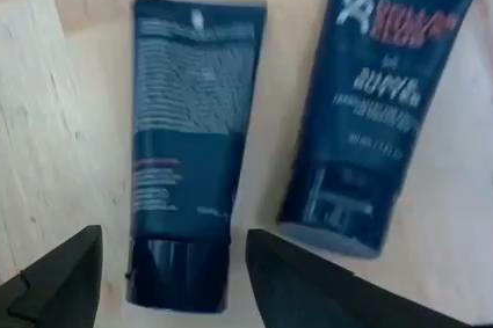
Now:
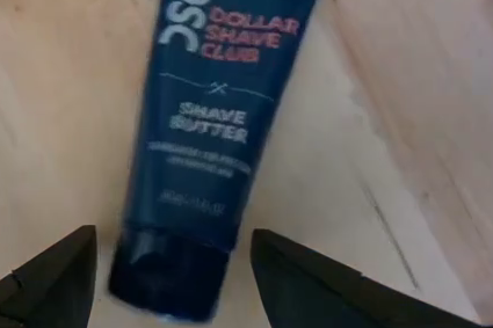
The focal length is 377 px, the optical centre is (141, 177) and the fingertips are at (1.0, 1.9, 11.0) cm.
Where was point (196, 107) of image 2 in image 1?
[375, 72]
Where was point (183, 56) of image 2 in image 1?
[357, 35]
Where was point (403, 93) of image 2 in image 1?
out of view
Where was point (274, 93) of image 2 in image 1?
[434, 76]
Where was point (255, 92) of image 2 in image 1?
[421, 71]
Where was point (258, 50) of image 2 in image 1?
[421, 38]
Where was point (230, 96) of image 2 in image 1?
[398, 71]
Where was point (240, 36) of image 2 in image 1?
[405, 25]
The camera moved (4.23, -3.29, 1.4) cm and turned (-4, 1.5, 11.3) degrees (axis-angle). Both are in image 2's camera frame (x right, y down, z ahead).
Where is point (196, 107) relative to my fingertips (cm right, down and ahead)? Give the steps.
Same point in image 1: (375, 72)
Lens distortion: small
With the camera's turn undone = (375, 72) rotated by (4, -1.5, -11.3) degrees = (340, 1)
Disparity in x = 340 − 196 = 144 px
Pixels from centre = 340 − 141 = 199 px
Depth = (focal length × move right − pixels from centre × move ahead) ÷ disparity = (377 × 4.23 − 199 × 1.4) ÷ 144 = (1594.71 − 278.6) ÷ 144 = 1316.11 ÷ 144 = 9.1 cm
Right of the camera = (x − centre x) × depth ÷ focal length = (196 − 141) × 9.1 ÷ 377 = 1.3 cm
Down from the camera = (y − centre y) × depth ÷ focal length = (107 − 177) × 9.1 ÷ 377 = -1.7 cm
Offset = (right, down, depth) − fingertips = (1.3, -1.7, 9.1) − (1.0, 1.9, 11.0) = (0.3, -3.6, -1.9) cm
Would the fingertips close on that exact spot? no
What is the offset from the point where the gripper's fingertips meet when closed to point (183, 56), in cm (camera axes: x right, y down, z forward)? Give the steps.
Same point in image 1: (357, 35)
Lens distortion: small
With the camera's turn undone = (357, 35) rotated by (4, -1.5, -11.3) degrees = (316, -34)
Disparity in x = 316 − 183 = 133 px
Pixels from centre = 316 − 141 = 175 px
Depth = (focal length × move right − pixels from centre × move ahead) ÷ disparity = (377 × 4.23 − 175 × 1.4) ÷ 133 = (1594.71 − 245) ÷ 133 = 1349.71 ÷ 133 = 10.1 cm
Right of the camera = (x − centre x) × depth ÷ focal length = (183 − 141) × 10.1 ÷ 377 = 1.1 cm
Down from the camera = (y − centre y) × depth ÷ focal length = (56 − 177) × 10.1 ÷ 377 = -3.2 cm
Offset = (right, down, depth) − fingertips = (1.1, -3.2, 10.1) − (1.0, 1.9, 11.0) = (0.1, -5.1, -0.9) cm
Would the fingertips close on that exact spot? no
